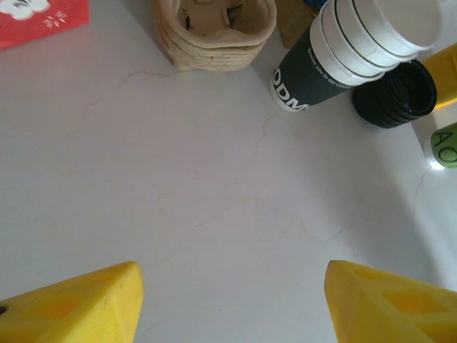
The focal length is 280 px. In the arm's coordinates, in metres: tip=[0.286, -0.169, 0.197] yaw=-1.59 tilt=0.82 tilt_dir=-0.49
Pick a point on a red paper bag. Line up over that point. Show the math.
Red paper bag: at (27, 21)
Where the gripper would land: (146, 258)
Error right in the picture: about -0.111 m
Error up in the picture: about 0.185 m
Picture right, in the arm's axes = (cos(yaw), sin(yaw)) = (cos(-1.59), sin(-1.59)) = (-0.019, -1.000)
Picture up, in the arm's axes = (-sin(yaw), cos(yaw)) = (1.000, -0.019)
Move = error right * picture right + error up * picture up = -0.111 * (-0.019, -1.000) + 0.185 * (1.000, -0.019) = (0.187, 0.107) m
Target = tip + move = (0.286, -0.169) + (0.187, 0.107) = (0.473, -0.062) m
Length of the move = sqrt(0.187^2 + 0.107^2) = 0.215 m
Lined up before the move (within 0.02 m)? 0.215 >= 0.02, so no
